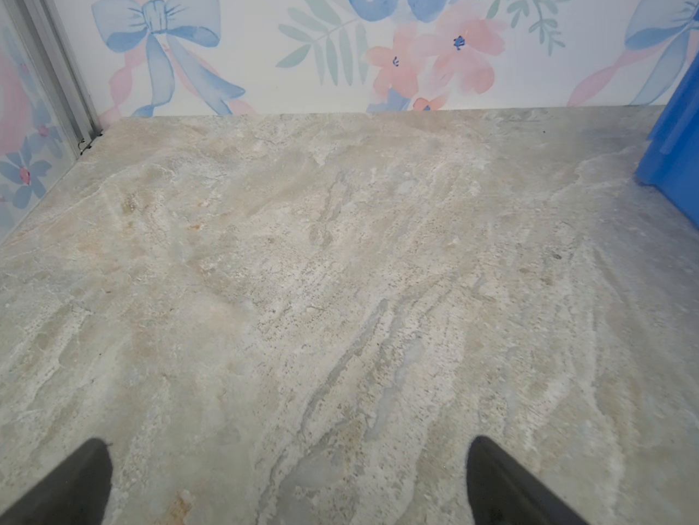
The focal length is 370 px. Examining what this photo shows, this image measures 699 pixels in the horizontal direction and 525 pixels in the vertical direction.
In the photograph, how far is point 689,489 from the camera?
0.18 metres

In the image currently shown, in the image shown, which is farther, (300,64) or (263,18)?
(300,64)

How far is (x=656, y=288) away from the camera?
253 millimetres

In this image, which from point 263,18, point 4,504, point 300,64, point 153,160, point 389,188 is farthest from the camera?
point 300,64

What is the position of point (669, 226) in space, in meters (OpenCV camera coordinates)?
(0.216, -0.025, 0.291)

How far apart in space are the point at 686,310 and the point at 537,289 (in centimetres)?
7.6

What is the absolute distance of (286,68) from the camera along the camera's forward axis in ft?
1.30

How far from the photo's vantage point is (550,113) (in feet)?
1.34

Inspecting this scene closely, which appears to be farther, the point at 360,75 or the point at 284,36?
the point at 360,75

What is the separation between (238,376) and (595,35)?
18.28 inches

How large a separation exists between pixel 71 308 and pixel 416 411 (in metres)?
0.22

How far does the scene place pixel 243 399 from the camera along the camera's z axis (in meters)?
0.19

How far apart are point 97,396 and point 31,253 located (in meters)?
0.15

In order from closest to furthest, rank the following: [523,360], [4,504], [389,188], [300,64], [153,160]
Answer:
[4,504]
[523,360]
[389,188]
[153,160]
[300,64]

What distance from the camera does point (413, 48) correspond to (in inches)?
15.62

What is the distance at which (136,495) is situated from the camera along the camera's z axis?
15.5cm

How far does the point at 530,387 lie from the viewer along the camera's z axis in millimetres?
204

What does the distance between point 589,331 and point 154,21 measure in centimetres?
46.3

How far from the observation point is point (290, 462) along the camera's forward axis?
0.17m

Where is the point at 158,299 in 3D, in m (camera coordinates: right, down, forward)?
(-0.126, 0.022, 0.225)

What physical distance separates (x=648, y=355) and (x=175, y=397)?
24.8 cm

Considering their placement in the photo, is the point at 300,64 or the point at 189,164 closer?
the point at 189,164

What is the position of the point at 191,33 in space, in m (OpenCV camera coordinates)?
(-0.175, -0.238, 0.369)
